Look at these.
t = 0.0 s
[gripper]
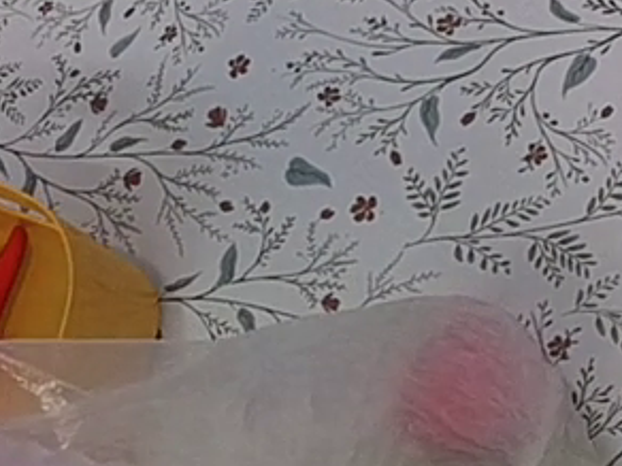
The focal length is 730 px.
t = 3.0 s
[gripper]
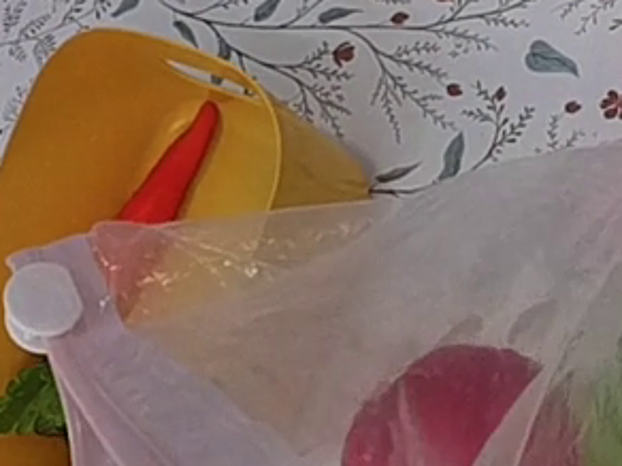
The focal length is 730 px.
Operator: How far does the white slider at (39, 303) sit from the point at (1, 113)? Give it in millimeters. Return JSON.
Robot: {"value_mm": 580}
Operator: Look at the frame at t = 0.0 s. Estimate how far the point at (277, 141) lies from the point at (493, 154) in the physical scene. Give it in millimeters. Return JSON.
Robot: {"value_mm": 139}
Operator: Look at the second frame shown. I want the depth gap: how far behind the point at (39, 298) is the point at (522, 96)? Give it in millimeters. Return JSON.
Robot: {"value_mm": 251}
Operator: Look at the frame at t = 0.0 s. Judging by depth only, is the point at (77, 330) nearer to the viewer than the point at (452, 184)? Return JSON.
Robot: {"value": true}
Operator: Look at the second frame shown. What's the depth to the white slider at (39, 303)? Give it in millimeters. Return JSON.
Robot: {"value_mm": 124}
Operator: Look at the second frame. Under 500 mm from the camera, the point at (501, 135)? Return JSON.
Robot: {"value": true}
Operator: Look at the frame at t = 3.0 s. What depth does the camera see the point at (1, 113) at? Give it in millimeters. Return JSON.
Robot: {"value_mm": 636}
